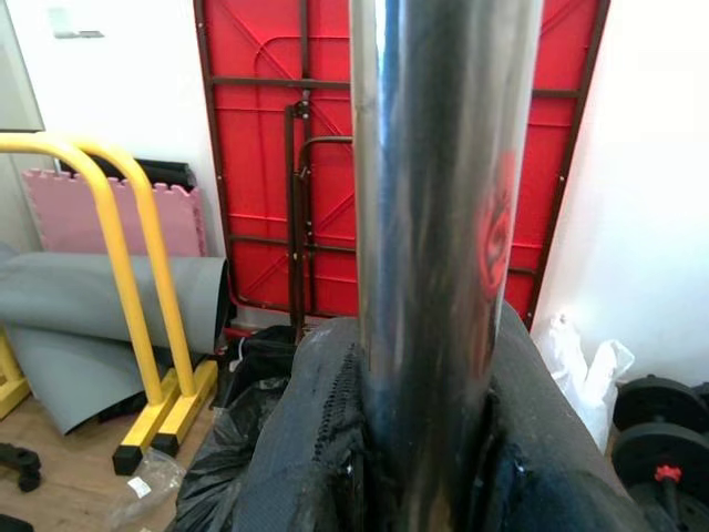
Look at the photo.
Prompt: Depth estimate for point <322, 96>, please. Use centimetres. Round it. Tell me briefly.
Response: Close to 103 cm.

Prompt: Depth estimate for point <624, 134>, please. Use centimetres. Round it. Tell me briefly.
Response: Close to 98 cm.

Prompt: Depth estimate for point <127, 310>, please. Use centimetres. Round it. Tell me briefly.
Response: Close to 105 cm.

Prompt: Depth estimate for point <451, 512>, please. Use centimetres. Round it. Tell me briefly.
Response: Close to 7 cm.

Prompt: Depth estimate for point <194, 370>, please. Use centimetres. Round it. Tell me briefly.
Response: Close to 128 cm.

Prompt: Depth estimate for point <104, 153>, please. Use centimetres. Round it. Tell me briefly.
Response: Close to 93 cm.

Prompt: Camera-to-point <655, 106> range? Use centimetres. Round it. Tell me briefly.
Response: The camera is 95 cm from point <655, 106>.

